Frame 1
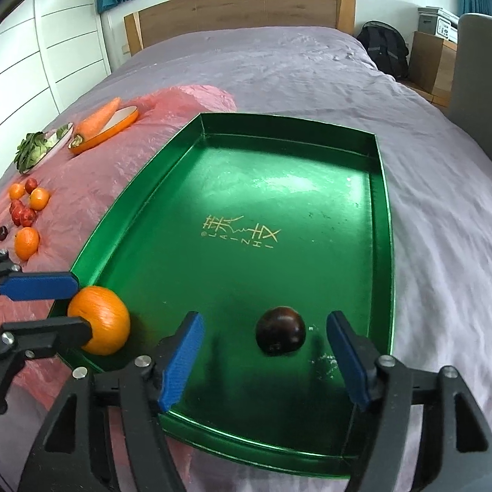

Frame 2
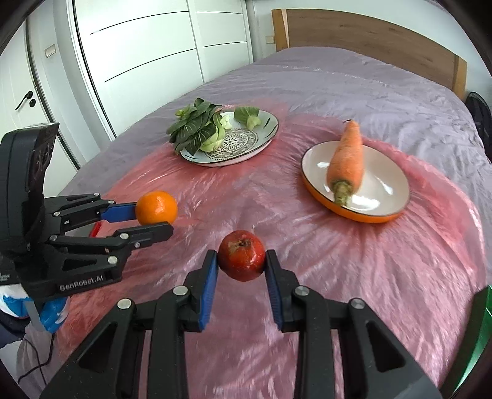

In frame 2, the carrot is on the right.
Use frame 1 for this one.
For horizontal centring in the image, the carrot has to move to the right.
